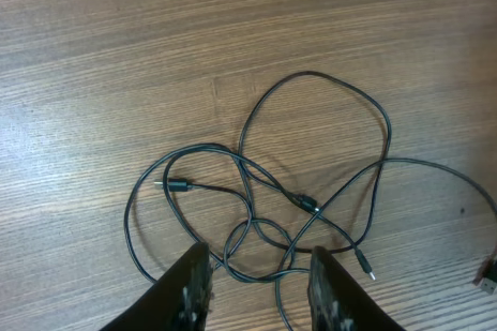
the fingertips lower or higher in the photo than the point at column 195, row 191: lower
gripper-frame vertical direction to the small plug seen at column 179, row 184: down
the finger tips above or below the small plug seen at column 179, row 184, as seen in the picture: below
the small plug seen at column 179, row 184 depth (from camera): 308 mm
